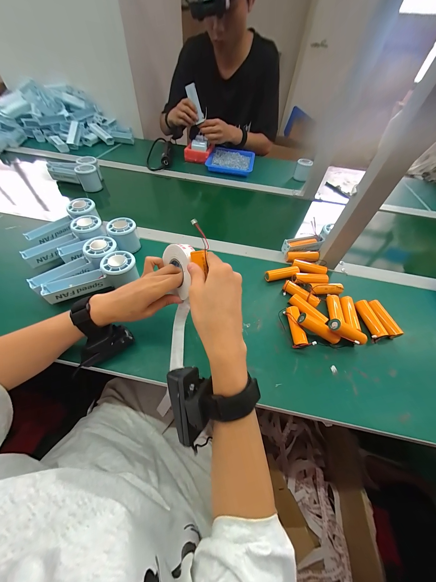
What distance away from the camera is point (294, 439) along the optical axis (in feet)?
2.154

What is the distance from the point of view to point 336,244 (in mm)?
396

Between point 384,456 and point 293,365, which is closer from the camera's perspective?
point 293,365

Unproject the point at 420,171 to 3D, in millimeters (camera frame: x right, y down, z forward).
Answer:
(888, -524, 863)

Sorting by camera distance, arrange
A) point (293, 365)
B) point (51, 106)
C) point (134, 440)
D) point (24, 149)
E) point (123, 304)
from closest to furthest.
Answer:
point (123, 304) < point (293, 365) < point (134, 440) < point (24, 149) < point (51, 106)

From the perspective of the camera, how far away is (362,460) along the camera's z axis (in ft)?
2.067

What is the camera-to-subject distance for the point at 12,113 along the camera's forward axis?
76.2 centimetres

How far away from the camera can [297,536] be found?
52.2 centimetres

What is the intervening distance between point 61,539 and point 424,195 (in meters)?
1.295

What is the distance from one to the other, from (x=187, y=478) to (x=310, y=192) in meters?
0.813

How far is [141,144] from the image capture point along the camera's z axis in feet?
2.854

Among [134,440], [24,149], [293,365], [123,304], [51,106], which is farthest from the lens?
[51,106]

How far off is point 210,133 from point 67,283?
0.718 metres

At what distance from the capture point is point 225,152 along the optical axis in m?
0.810

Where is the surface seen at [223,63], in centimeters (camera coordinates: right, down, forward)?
(1.9, -83.6, 72.4)

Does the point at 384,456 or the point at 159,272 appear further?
the point at 384,456

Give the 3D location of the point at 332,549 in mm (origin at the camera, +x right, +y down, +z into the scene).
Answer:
(295, 663, 505)

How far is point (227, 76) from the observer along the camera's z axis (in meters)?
0.767

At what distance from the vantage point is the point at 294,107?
1.953 metres

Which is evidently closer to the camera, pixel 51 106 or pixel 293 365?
pixel 293 365

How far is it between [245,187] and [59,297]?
62.3 cm

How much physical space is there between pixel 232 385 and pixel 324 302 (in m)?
0.297

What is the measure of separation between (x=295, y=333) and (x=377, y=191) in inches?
10.38
